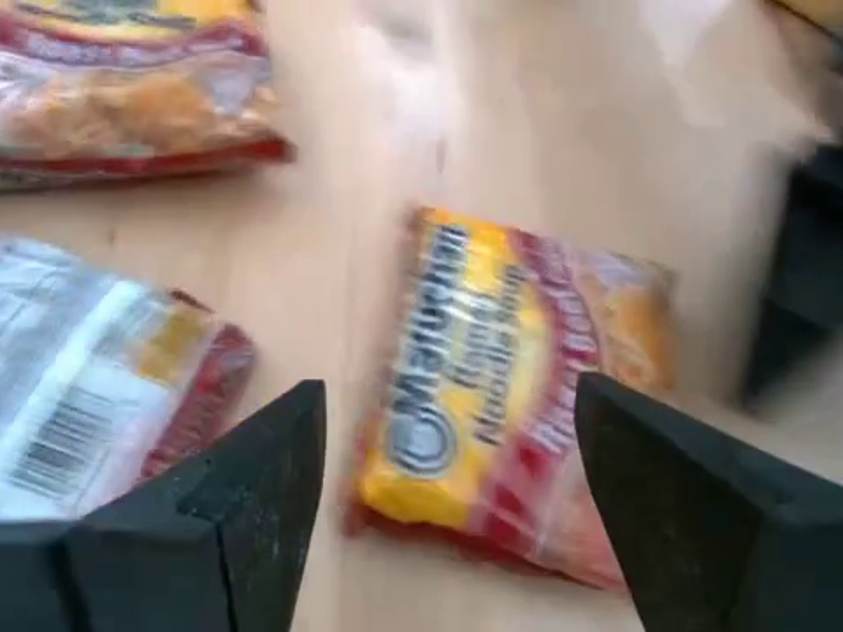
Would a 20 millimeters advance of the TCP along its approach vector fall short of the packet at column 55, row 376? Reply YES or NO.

YES

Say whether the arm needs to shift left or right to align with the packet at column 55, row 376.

left

